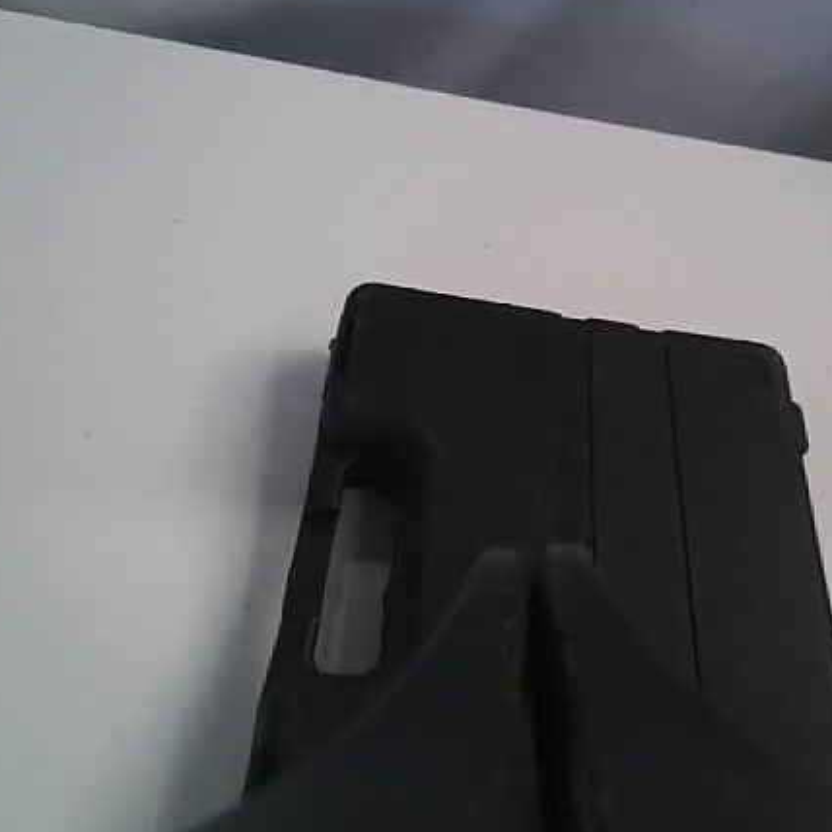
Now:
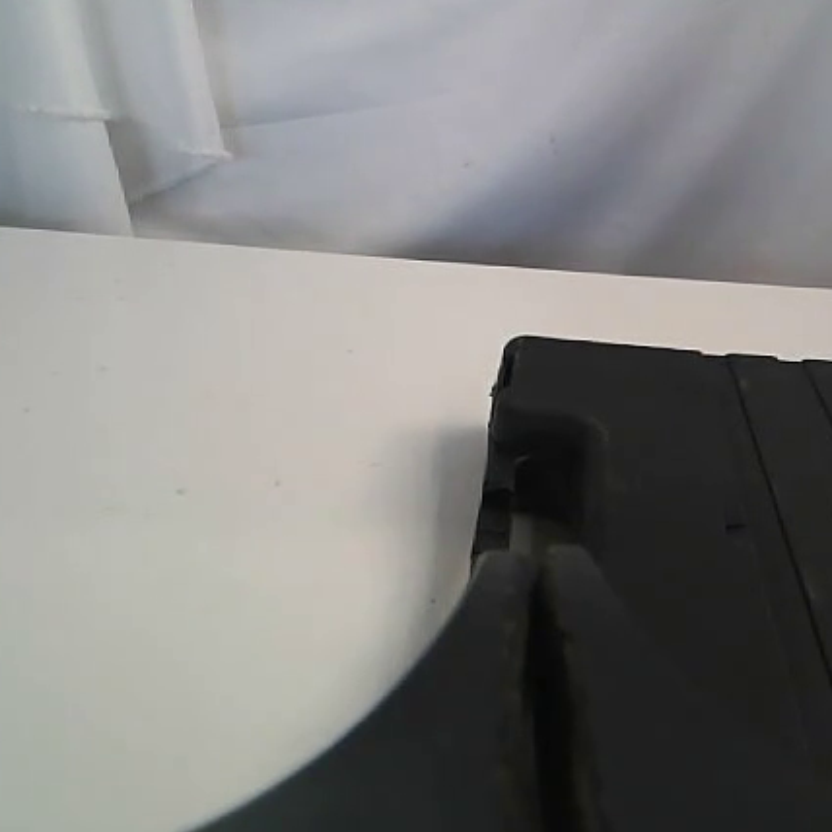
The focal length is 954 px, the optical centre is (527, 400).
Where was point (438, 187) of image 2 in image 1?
out of view
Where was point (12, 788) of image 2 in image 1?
out of view
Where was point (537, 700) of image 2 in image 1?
on the gripper
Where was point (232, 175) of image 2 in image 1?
out of view
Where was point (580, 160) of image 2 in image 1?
out of view
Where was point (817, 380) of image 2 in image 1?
[672, 361]
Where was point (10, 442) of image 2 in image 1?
out of view
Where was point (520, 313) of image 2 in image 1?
[376, 166]
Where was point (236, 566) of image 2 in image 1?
[40, 558]
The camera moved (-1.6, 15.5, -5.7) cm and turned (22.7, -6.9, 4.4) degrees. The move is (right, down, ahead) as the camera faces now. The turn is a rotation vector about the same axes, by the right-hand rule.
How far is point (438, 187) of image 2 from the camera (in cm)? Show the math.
Match in image 1: out of view, so can't triangulate
Depth by eye: about 83.0 cm
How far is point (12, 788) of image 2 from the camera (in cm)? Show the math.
Match in image 1: out of view, so can't triangulate
Depth by eye: about 31.2 cm
